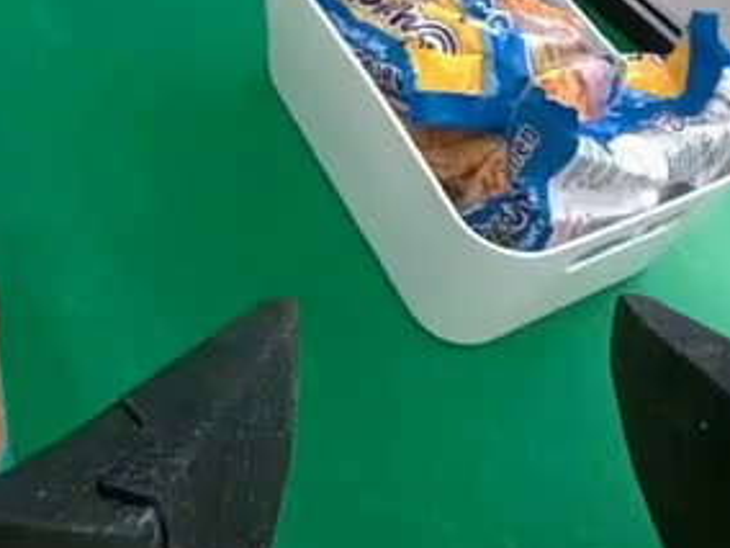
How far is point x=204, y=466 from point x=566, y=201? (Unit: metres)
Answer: 0.220 m.
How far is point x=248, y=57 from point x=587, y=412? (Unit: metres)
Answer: 0.228 m.
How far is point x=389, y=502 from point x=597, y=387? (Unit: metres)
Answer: 0.100 m.
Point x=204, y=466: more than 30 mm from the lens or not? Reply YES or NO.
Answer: YES.
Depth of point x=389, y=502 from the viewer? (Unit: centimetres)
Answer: 30.3 cm.
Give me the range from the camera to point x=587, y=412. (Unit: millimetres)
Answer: 333 mm.
